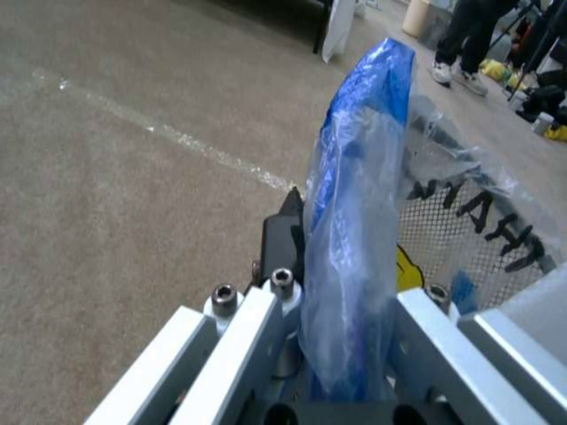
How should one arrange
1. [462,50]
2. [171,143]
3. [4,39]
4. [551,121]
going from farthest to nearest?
1. [462,50]
2. [551,121]
3. [4,39]
4. [171,143]

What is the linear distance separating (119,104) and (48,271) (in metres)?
0.432

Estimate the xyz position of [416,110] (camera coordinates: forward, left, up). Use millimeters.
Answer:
(159, -73, 42)

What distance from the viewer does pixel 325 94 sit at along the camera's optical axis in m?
1.203

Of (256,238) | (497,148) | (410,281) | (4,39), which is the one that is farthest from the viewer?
(497,148)

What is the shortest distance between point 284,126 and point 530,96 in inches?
84.10

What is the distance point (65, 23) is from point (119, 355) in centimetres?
97.2

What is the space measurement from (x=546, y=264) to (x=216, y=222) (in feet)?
1.681

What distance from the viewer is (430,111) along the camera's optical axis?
0.529ft

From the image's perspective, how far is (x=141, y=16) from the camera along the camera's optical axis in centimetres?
117.6

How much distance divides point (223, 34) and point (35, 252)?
1.098m

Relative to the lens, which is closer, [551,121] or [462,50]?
[551,121]

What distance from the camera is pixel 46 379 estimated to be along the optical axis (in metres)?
0.351

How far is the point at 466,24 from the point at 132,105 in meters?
2.066

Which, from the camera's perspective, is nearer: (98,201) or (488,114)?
(98,201)

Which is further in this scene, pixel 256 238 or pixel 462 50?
pixel 462 50

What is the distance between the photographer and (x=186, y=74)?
0.971 metres

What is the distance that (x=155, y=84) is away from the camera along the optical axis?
0.873 meters

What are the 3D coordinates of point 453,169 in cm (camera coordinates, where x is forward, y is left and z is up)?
(17.9, -10.5, 2.0)

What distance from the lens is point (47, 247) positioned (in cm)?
45.7

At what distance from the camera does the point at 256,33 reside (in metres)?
1.467

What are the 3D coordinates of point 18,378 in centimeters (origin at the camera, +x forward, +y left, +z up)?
(34.6, 32.3, -15.2)

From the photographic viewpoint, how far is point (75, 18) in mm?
995
